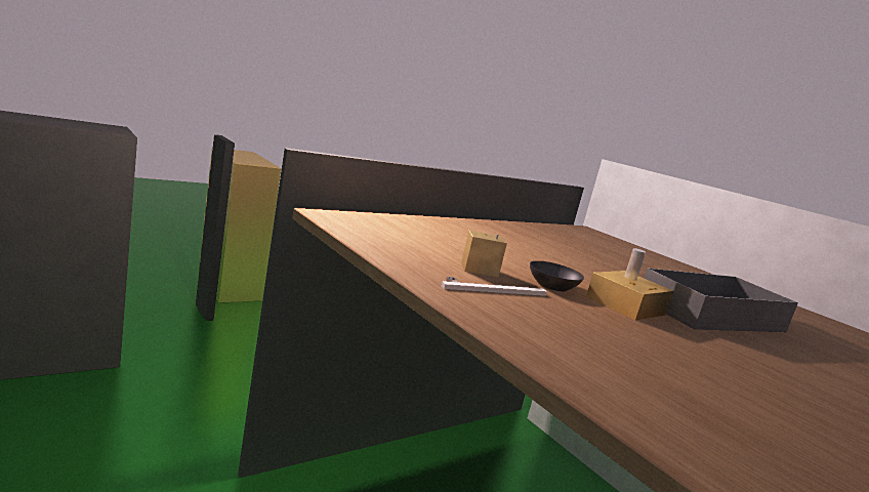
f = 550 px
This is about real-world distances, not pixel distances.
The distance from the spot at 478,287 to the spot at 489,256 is 124 mm.
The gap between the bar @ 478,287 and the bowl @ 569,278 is 28 mm.
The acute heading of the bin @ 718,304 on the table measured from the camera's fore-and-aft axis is 64°.
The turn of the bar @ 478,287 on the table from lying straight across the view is 22°.
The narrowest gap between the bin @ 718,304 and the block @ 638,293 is 8 mm.
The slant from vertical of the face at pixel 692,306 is 0°.
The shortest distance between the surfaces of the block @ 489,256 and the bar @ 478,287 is 76 mm.
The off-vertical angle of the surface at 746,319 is 0°.
